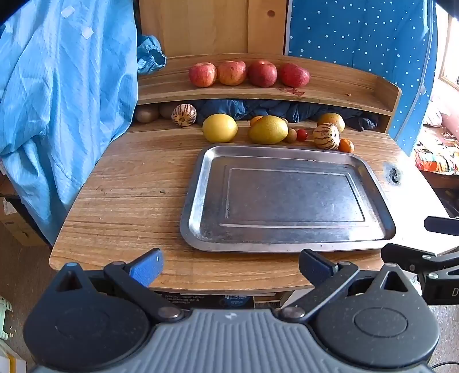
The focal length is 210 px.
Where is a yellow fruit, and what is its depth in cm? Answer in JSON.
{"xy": [219, 127], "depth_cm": 36.0}
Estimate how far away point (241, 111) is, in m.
0.427
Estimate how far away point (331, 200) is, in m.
0.291
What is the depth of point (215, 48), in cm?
42.6
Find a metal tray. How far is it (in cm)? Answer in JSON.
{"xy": [252, 198], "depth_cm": 29.5}
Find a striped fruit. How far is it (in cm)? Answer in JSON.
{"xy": [326, 136], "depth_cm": 34.5}
